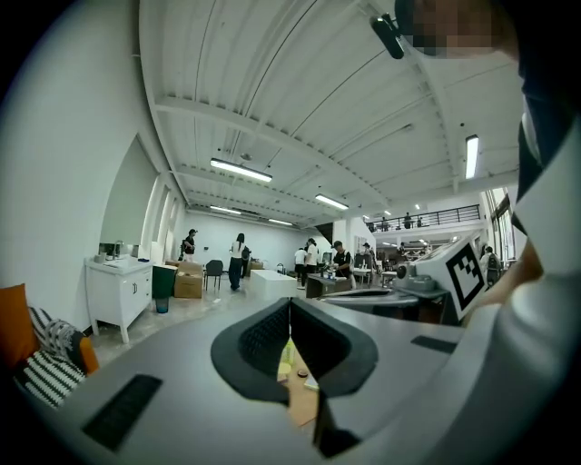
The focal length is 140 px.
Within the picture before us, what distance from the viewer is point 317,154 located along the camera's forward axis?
2137 mm

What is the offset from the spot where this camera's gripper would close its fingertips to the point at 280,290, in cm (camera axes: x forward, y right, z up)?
(281.8, -17.3, -122.8)

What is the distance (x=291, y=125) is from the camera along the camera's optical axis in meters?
1.680

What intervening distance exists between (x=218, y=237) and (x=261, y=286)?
2.967m

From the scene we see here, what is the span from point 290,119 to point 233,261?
3.413 m

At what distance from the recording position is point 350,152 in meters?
2.065

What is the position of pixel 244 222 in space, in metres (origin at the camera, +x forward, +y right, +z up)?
(5.198, -1.658, 0.408)

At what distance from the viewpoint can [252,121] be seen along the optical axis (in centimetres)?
157.1

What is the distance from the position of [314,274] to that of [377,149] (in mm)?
2701

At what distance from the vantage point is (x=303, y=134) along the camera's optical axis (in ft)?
6.013

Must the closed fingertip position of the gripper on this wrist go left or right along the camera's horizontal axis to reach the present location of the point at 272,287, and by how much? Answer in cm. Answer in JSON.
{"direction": "left", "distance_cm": 32.6}

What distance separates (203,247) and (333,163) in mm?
5025

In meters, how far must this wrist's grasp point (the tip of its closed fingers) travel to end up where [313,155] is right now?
2.425

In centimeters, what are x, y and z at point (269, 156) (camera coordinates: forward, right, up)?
(243.4, -35.1, 145.6)

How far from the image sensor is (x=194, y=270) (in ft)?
8.996

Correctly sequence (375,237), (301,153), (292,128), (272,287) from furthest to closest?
(375,237), (272,287), (301,153), (292,128)

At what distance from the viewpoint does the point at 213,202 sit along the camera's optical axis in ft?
14.904

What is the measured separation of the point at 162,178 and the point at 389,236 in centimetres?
695.3

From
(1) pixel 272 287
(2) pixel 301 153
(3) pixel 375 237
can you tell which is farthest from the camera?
(3) pixel 375 237

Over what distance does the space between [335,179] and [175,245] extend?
17.861 ft

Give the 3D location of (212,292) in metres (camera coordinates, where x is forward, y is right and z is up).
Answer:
(2.972, -1.818, -1.474)

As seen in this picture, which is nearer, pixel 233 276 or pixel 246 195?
pixel 233 276

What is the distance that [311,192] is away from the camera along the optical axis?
3.883 m

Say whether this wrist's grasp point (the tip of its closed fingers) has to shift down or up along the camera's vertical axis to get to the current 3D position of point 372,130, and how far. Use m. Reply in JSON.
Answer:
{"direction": "up", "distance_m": 1.522}

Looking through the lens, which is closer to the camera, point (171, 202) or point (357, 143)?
point (357, 143)

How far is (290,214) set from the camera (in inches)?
215.01
